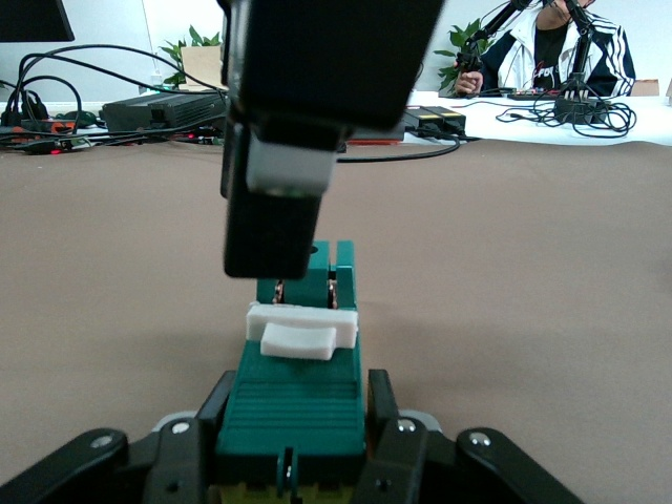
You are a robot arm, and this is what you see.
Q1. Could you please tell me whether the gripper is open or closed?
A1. Closed around a green object

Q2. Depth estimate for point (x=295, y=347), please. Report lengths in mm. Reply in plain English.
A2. That's 132 mm.

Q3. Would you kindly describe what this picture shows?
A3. A robot gripper holds a green device with a white sliding part above a brown surface, while a black arm-like part reaches in from above and a person sits in the background among cables and equipment.

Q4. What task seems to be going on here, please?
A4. Handling a green connector-like device

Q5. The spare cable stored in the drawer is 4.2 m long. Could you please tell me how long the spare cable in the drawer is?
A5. 4.2 m

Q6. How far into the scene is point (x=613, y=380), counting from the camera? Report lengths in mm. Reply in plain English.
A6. Looks like 175 mm.

